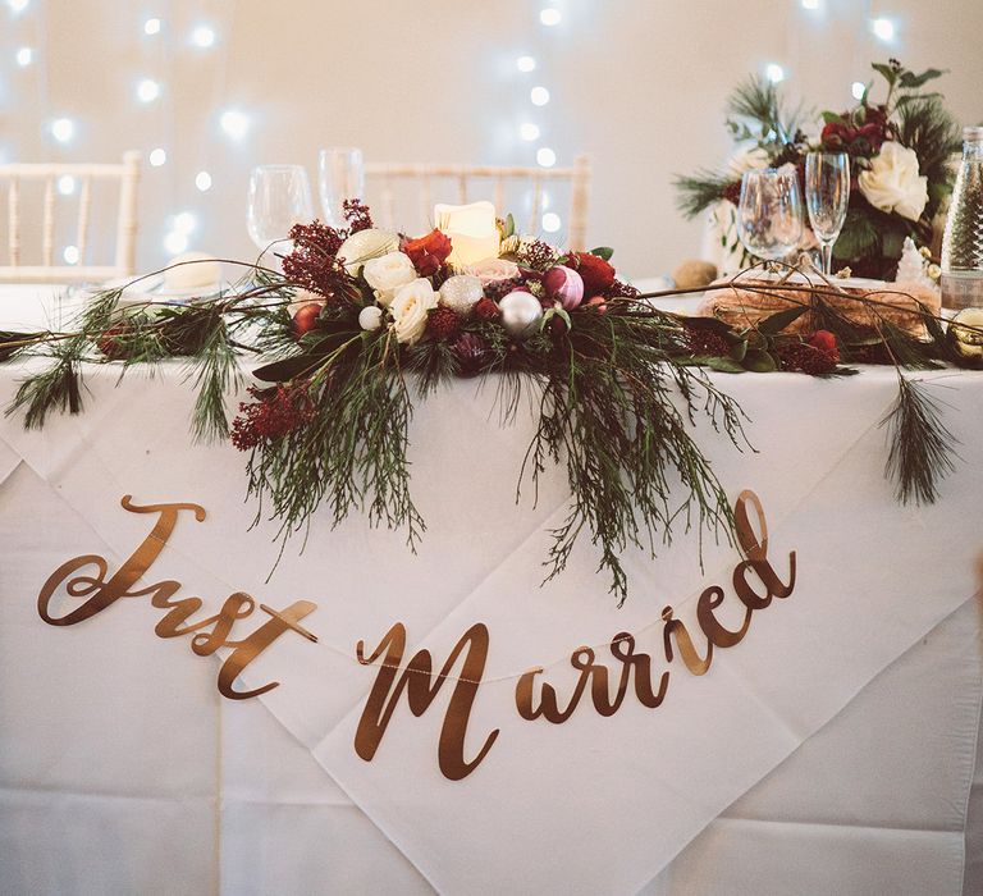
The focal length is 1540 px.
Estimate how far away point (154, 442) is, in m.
2.016
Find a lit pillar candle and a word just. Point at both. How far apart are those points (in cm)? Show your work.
Lit pillar candle: pixel (469, 231), depth ≈ 203.5 cm
Word just: pixel (178, 608), depth ≈ 204.3 cm
Offset across the image ≈ 63.3 cm
Depth offset = 204.3 - 203.5 = 0.8 cm
Total distance = √(offset across the image² + depth offset²) = √(63.3² + 0.8²) = 63.3 cm
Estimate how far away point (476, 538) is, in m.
2.011
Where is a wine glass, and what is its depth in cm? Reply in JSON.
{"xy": [827, 199], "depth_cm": 234.3}
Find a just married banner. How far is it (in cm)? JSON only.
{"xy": [421, 661], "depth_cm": 202.5}
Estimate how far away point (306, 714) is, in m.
2.043
